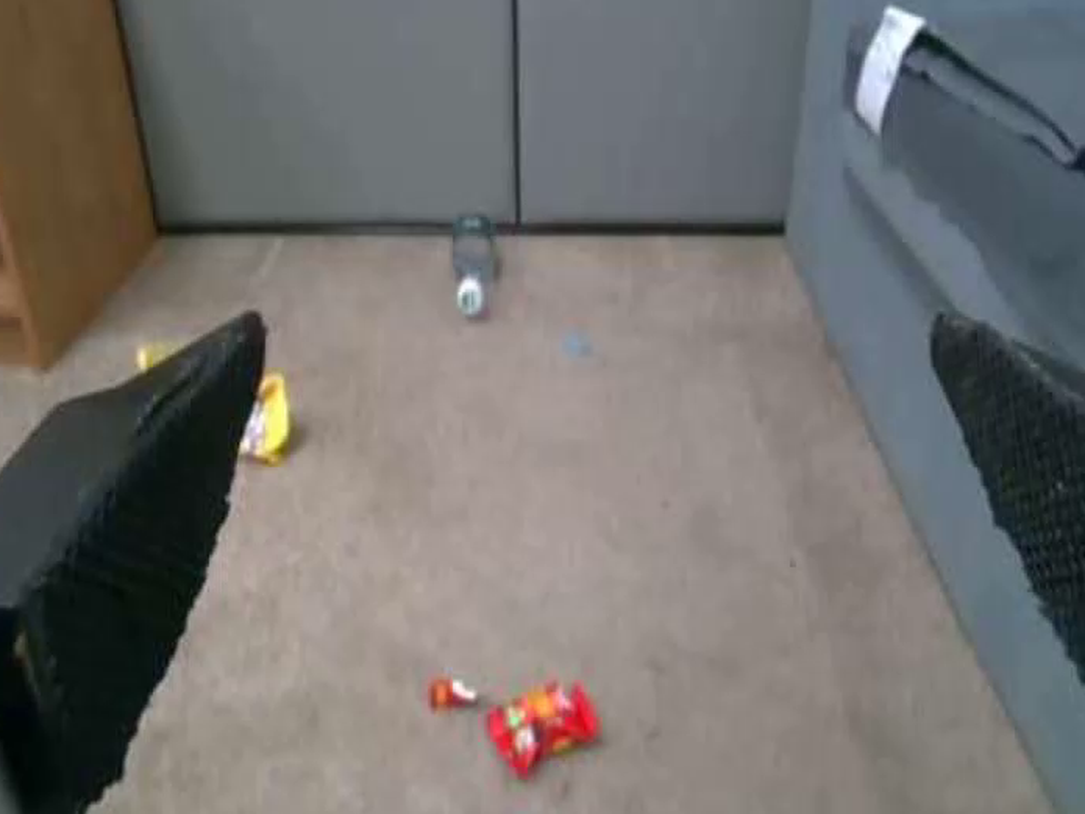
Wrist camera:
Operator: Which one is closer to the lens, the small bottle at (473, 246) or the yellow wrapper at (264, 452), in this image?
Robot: Pretty sure it's the yellow wrapper.
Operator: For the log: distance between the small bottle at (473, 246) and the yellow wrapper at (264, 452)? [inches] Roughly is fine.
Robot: Around 17 in, point to point.
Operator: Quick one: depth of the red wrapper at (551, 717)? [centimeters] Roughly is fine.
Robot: It's 56 cm away.
